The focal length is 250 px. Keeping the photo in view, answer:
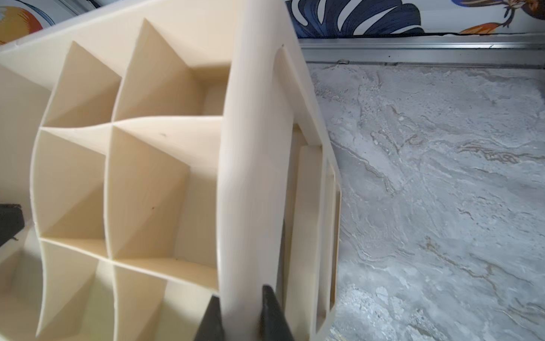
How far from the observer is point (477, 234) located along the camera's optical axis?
11.39 inches

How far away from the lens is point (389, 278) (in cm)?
30.1

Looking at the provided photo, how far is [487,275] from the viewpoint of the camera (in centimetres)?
27.9

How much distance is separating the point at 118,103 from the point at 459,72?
1.256 feet

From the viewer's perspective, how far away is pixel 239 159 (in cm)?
8.0

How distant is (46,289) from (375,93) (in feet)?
1.26

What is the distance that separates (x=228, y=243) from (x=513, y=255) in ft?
1.06

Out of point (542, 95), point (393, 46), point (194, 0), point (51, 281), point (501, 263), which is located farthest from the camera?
point (393, 46)

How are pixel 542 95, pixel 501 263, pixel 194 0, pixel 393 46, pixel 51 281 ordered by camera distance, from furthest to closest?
pixel 393 46 > pixel 542 95 > pixel 501 263 > pixel 51 281 > pixel 194 0

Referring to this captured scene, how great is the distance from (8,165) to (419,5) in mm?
477

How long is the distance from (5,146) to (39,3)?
16.93 inches

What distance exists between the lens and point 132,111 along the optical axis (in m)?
0.12

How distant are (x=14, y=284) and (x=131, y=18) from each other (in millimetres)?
201

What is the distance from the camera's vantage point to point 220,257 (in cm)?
7.9

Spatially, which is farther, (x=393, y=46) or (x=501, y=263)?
(x=393, y=46)

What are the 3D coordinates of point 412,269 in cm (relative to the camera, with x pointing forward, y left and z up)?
(29.7, -14.9, -9.9)

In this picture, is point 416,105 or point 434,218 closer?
point 434,218

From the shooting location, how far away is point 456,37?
354 millimetres

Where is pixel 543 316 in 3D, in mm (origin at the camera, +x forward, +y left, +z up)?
(262, -242, -122)

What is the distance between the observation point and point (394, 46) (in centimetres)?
37.3

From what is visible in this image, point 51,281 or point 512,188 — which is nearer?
point 51,281

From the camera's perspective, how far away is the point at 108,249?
0.383 feet

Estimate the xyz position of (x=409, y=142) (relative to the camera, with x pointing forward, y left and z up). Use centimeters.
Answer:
(32.8, -16.6, 3.3)
